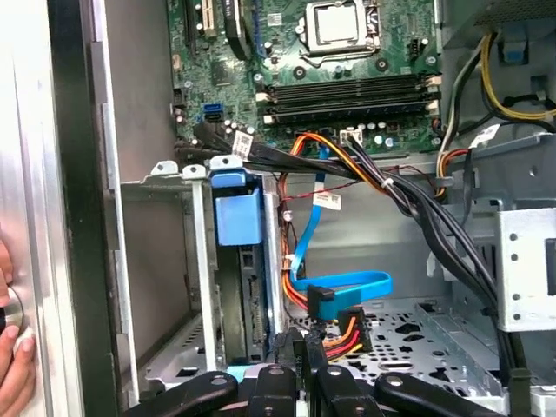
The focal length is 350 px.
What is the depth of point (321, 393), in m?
0.103
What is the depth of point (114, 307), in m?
0.178
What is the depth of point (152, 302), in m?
0.252
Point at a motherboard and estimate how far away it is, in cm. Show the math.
Location: (276, 69)
Opposite edges: (173, 77), (439, 77)
Apparent span = 439 - 173 = 266 px
Real span ~ 23.8 cm
Depth = focal length * real span / apparent span = 350 * 23.8 / 266 = 31.3 cm
